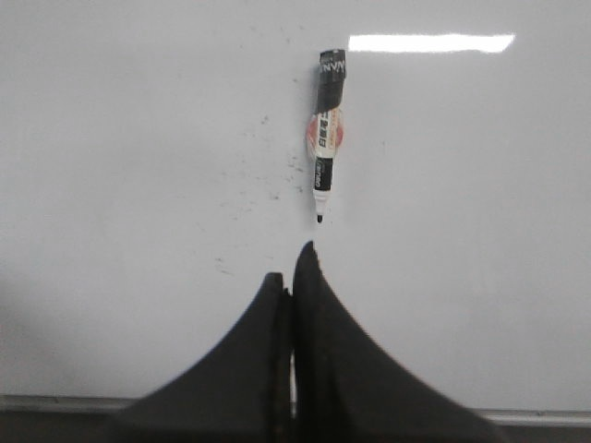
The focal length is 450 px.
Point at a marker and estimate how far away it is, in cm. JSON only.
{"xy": [325, 129], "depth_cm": 35.4}
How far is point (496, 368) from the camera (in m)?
0.444
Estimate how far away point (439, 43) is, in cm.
35.6
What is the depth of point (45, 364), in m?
0.463
